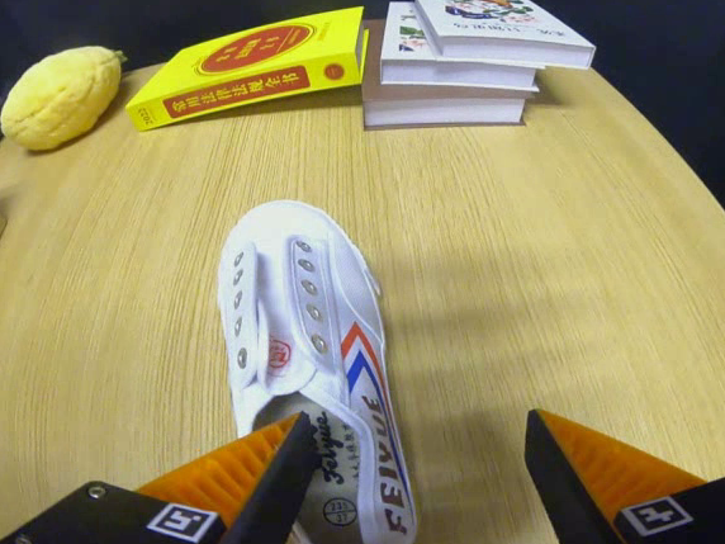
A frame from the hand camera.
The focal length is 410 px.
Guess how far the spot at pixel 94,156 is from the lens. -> The scene depth at the spot at pixel 94,156 is 38.9 centimeters.
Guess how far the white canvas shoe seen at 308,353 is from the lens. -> The scene depth at the white canvas shoe seen at 308,353 is 15.6 centimeters.
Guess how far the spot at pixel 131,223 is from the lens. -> The scene depth at the spot at pixel 131,223 is 31.5 centimeters.
